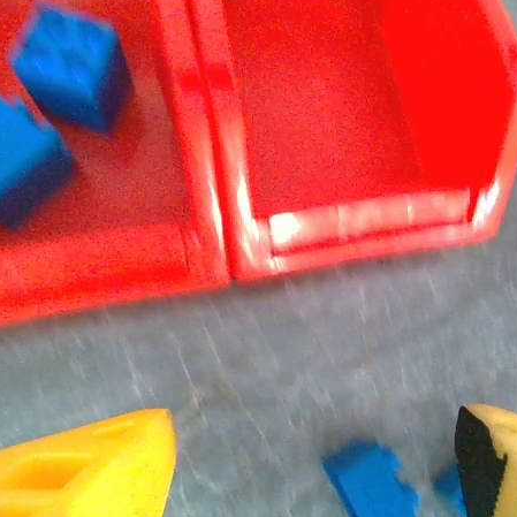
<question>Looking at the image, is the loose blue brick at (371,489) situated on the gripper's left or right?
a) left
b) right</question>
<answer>b</answer>
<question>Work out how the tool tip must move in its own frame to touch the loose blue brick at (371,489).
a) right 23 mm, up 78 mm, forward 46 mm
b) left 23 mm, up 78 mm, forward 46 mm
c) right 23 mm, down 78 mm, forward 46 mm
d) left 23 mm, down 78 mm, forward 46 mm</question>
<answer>c</answer>
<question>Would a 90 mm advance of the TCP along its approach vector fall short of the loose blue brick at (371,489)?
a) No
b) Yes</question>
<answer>a</answer>
